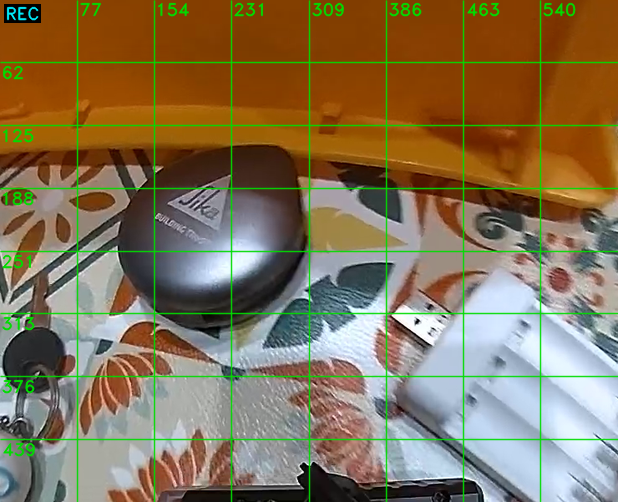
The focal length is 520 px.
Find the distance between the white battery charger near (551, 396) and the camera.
Looks like 125 millimetres.
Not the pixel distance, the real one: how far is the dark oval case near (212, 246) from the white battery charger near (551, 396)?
They're about 100 millimetres apart.
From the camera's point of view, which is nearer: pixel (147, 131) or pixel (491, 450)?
Pixel (491, 450) is in front.
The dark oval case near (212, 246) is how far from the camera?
Roughly 135 millimetres.
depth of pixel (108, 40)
Somewhere near 150 millimetres.
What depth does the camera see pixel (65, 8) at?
Depth: 135 millimetres.
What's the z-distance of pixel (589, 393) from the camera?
I'd estimate 124 millimetres.
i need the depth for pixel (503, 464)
I'd say 118 millimetres.
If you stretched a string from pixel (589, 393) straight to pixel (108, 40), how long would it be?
Approximately 180 millimetres.
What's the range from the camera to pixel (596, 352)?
I'd say 128 millimetres.
